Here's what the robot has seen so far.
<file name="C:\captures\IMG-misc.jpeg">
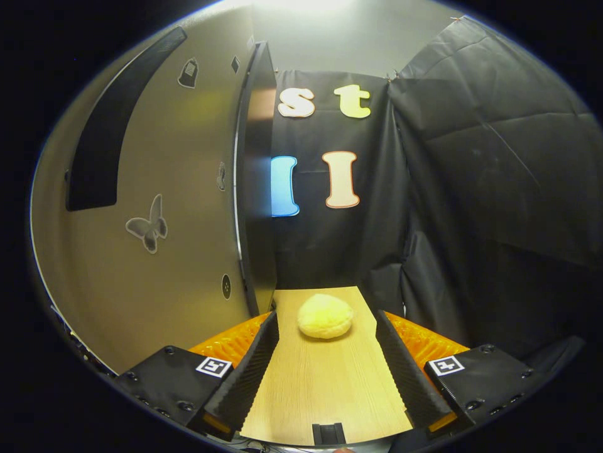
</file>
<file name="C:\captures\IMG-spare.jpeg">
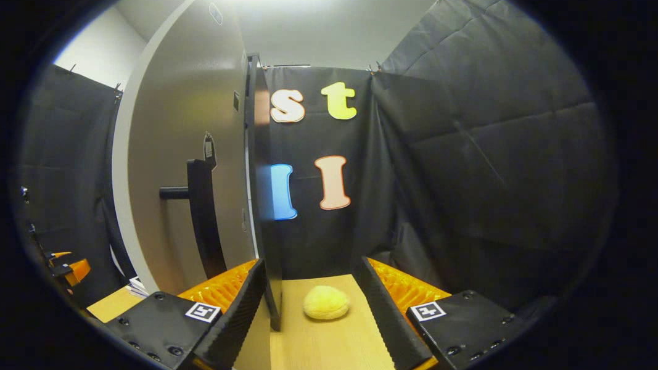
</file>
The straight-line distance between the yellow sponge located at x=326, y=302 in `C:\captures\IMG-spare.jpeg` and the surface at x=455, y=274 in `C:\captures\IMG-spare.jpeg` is 516 mm.
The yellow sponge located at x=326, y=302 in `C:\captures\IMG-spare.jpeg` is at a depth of 543 mm.
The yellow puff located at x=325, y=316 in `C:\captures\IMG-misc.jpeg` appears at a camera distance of 488 mm.
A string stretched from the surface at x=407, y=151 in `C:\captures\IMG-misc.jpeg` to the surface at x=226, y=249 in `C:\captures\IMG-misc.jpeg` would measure 917 mm.
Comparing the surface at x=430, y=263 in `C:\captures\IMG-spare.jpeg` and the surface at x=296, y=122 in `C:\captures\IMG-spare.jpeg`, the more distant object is the surface at x=296, y=122 in `C:\captures\IMG-spare.jpeg`.
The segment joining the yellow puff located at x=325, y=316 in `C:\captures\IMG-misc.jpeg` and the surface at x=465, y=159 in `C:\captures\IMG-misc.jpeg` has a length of 689 mm.
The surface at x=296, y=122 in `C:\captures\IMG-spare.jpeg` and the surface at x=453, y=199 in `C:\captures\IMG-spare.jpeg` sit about 823 mm from each other.
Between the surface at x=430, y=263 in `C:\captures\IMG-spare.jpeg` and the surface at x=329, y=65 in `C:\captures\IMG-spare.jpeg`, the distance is 1402 mm.
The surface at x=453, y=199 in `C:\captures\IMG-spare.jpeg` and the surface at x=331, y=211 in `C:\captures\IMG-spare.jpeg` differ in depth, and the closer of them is the surface at x=453, y=199 in `C:\captures\IMG-spare.jpeg`.
